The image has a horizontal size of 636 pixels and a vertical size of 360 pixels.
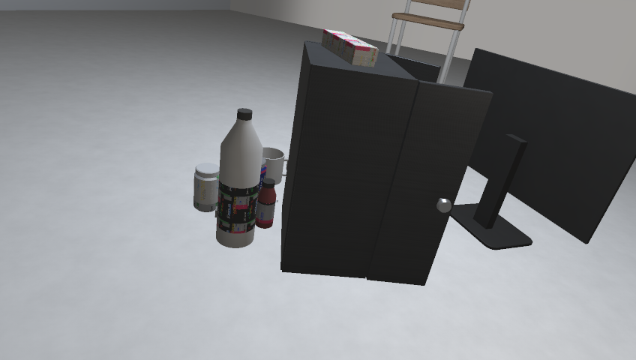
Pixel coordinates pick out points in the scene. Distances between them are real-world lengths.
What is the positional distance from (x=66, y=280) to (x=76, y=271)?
1.14 inches

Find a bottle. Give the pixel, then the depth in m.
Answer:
(266, 204), 0.962 m

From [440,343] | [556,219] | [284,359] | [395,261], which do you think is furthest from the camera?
[556,219]

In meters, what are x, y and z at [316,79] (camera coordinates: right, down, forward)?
(-0.002, -0.170, 0.677)

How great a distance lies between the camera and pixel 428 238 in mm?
831

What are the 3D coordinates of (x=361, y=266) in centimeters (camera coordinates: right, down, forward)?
(9.5, 18.8, 86.8)

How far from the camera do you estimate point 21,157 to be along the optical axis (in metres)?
1.118

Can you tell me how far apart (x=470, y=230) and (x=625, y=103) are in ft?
1.552

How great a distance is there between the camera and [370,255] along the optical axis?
855 millimetres

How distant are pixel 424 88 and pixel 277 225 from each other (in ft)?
1.685

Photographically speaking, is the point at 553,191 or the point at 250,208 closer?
the point at 250,208

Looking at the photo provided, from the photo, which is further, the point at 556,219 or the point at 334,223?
the point at 556,219

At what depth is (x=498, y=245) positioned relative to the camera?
107.8cm

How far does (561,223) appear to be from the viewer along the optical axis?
0.963m

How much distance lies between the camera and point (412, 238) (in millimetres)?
830

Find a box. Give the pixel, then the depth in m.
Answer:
[349,48], 0.731 m

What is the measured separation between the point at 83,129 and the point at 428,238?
118.0 cm

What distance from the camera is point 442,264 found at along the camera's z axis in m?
0.977

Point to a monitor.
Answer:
[546, 148]

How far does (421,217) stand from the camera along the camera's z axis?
80.7 centimetres
